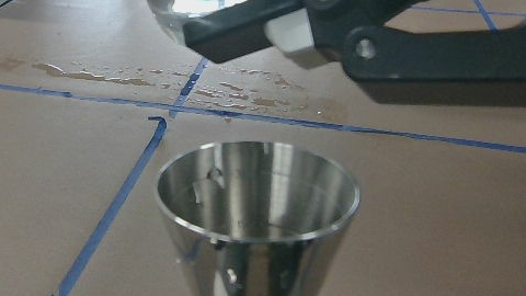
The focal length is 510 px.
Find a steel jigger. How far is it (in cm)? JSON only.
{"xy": [253, 268], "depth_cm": 15.7}
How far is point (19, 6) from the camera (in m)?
0.894
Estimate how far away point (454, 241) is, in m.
0.394
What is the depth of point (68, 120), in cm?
56.0
